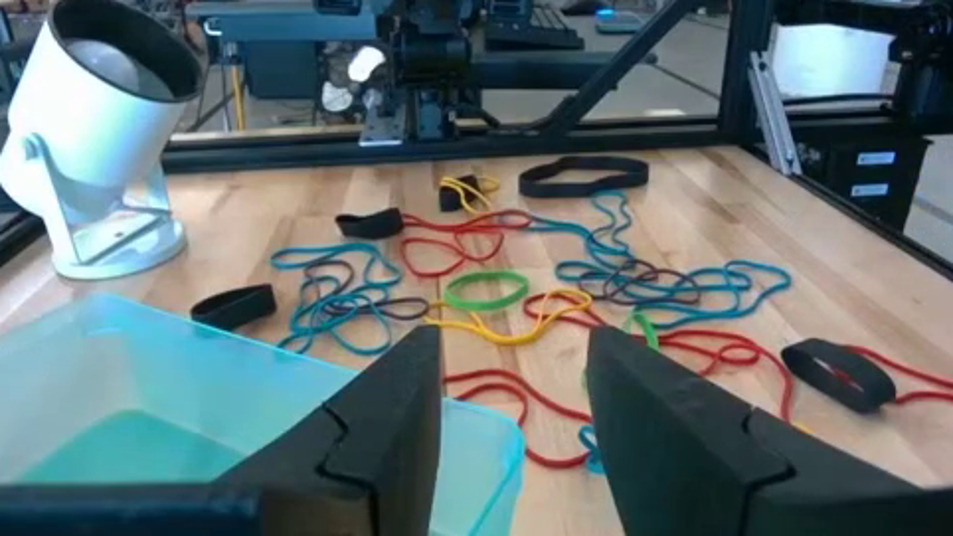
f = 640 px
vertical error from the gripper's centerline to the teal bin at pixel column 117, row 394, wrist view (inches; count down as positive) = 6
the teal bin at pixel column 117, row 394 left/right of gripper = left
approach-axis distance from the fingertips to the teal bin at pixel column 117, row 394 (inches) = 9
